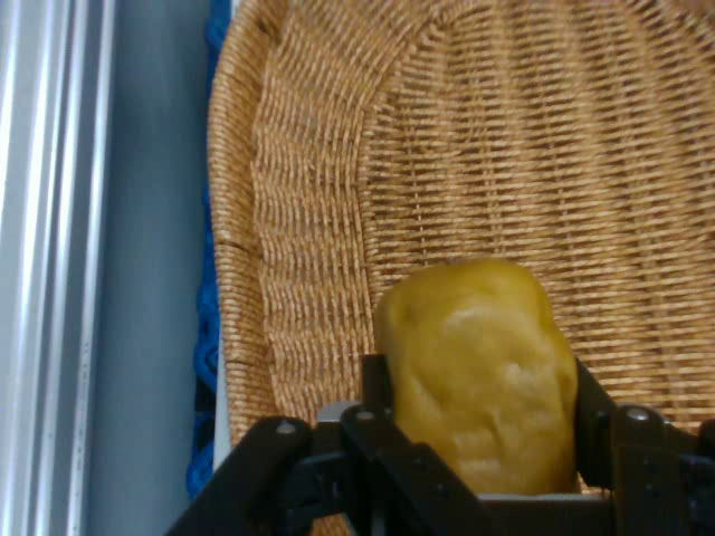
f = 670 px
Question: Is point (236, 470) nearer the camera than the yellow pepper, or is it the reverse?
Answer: point (236, 470)

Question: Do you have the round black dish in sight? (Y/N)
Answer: N

